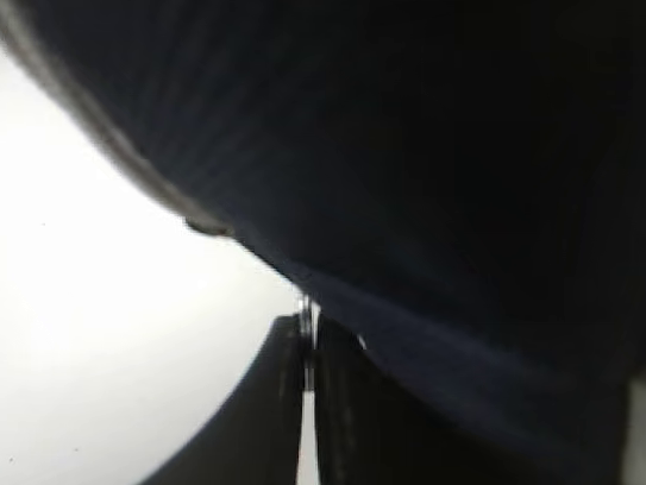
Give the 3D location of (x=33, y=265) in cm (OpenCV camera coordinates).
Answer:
(-12.6, 1.0, 25.4)

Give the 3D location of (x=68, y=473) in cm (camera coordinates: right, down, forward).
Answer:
(-8.3, 7.6, 19.3)

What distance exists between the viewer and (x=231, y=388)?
189 mm

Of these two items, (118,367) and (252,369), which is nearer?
(252,369)

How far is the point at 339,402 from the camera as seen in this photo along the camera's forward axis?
85mm

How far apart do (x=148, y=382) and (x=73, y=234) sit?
90 mm

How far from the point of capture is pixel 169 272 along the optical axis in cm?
22.5

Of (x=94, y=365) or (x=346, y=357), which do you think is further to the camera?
(x=94, y=365)

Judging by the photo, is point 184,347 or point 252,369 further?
point 184,347

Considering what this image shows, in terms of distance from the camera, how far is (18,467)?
20.1 centimetres

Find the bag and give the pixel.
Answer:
(431,147)

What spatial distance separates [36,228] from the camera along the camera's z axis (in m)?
0.268

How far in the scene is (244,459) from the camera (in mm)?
71

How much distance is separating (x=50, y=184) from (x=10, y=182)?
3.0 cm

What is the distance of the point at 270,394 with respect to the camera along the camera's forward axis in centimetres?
8.7

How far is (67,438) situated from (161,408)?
0.119ft

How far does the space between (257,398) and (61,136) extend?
0.860 feet

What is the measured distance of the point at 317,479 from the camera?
16.4 cm
